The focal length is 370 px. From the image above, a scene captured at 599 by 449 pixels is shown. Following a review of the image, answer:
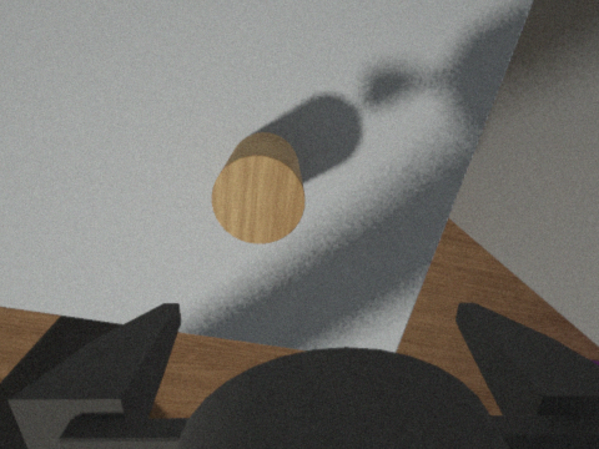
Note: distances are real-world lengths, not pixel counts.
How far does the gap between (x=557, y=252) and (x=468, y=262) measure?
0.77 metres

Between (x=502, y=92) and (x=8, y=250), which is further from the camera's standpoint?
(x=502, y=92)

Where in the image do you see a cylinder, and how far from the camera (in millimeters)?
[260, 190], 214 millimeters

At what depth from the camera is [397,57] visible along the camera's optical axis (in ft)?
0.89

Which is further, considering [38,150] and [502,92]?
[502,92]

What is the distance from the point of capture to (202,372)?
1.50 metres

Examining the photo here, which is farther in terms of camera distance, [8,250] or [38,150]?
[8,250]

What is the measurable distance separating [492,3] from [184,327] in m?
0.36

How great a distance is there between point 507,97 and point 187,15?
818mm

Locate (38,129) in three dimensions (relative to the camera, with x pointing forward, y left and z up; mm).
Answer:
(279, 195, 71)

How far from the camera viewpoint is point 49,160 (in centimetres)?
28.8

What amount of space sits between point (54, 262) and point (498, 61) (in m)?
0.39

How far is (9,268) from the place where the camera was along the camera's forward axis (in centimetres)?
32.0

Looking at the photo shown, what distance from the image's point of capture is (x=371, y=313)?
1.165 feet

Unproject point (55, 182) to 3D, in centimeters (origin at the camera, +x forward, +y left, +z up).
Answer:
(29.4, 19.2, 3.3)

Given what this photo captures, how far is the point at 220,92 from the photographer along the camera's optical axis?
27.5 cm

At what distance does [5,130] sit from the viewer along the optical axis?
27.8 cm

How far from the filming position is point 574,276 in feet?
1.94
